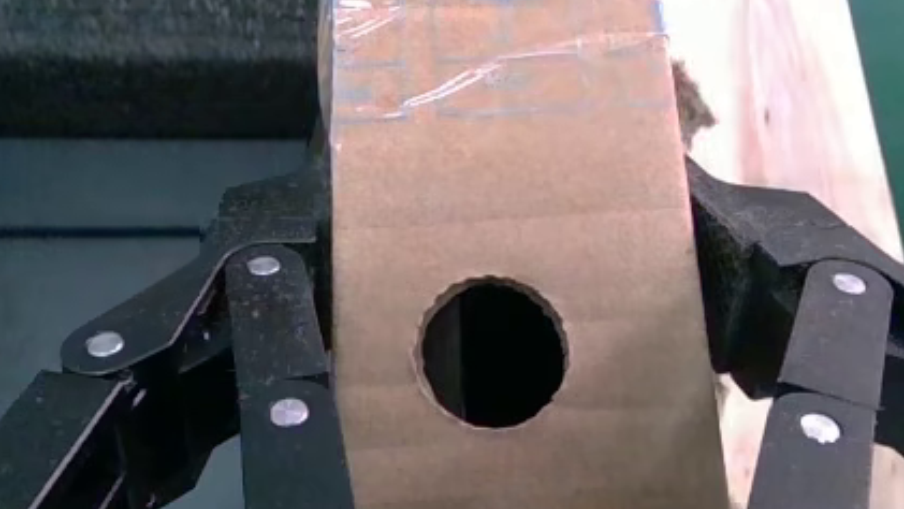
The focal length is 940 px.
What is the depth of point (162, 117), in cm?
36.7
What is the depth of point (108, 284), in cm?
37.1
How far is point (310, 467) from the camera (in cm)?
8.4
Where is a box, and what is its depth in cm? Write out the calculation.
Position in the image: (565, 222)
Endpoints: (333, 202), (683, 162)
Apparent size = sqrt((683 - 333)^2 + (202 - 162)^2) = 352 px
Physical size ≈ 4.9 cm
Distance = focal length * physical size / apparent size = 940 * 4.9 / 352 = 13.1 cm
